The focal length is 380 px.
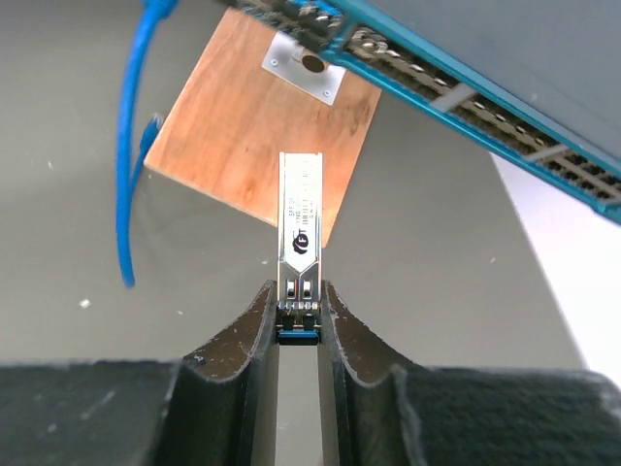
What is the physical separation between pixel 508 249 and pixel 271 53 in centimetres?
43.9

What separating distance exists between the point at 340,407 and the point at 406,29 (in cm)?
16.7

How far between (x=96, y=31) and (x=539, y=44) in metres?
0.427

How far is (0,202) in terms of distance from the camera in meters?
0.355

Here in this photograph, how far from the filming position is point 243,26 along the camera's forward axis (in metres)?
0.458

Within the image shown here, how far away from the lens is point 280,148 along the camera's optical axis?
0.454 metres

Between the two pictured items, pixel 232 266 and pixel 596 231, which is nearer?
pixel 232 266

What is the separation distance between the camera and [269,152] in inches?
17.61

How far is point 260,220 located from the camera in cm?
44.0

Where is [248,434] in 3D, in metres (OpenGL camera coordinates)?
(-0.009, -0.029, -0.056)

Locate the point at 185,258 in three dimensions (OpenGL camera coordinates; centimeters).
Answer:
(-13.3, -2.4, -40.6)

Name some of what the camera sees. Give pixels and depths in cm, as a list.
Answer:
- wooden board (243, 146): 43.7 cm
- plug (300, 228): 12.1 cm

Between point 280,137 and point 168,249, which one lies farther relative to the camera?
point 280,137

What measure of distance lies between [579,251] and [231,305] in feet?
1.576

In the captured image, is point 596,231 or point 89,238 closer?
point 89,238

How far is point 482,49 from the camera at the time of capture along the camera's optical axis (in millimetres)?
179

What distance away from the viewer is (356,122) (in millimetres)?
496

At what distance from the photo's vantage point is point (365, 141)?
1.661 feet
